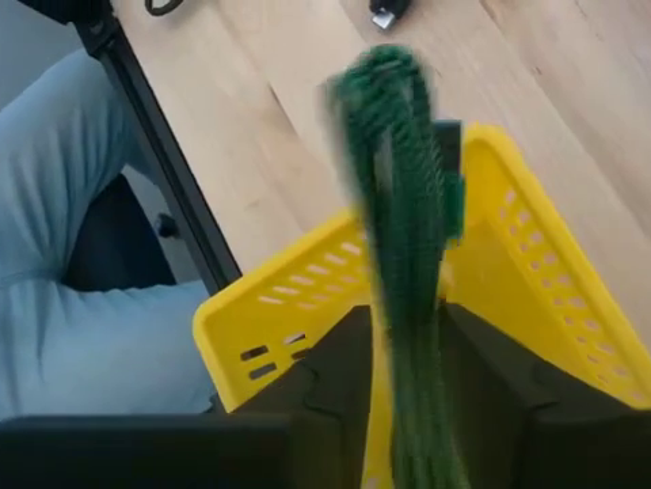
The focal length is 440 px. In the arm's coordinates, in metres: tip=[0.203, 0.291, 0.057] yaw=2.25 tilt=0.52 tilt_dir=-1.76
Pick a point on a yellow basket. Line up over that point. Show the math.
Yellow basket: pixel (520, 276)
Where the gripper would land: (409, 323)
Error right in the picture ≈ 0.025 m
Error up in the picture ≈ 0.010 m
Picture right, in the arm's axes = (cos(yaw), sin(yaw)) = (cos(2.25), sin(2.25)) = (-0.628, 0.778)
Picture up, in the arm's axes = (-sin(yaw), cos(yaw)) = (-0.778, -0.628)
Move = error right × picture right + error up × picture up = 0.025 × (-0.628, 0.778) + 0.010 × (-0.778, -0.628) = (-0.023, 0.013) m
Goal = tip + move = (0.203, 0.291) + (-0.023, 0.013) = (0.180, 0.304) m
Length of the move = √((-0.023)² + 0.013²) = 0.026 m
Lined up before moving (within 0.02 m)? 0.026 ≥ 0.02, so no
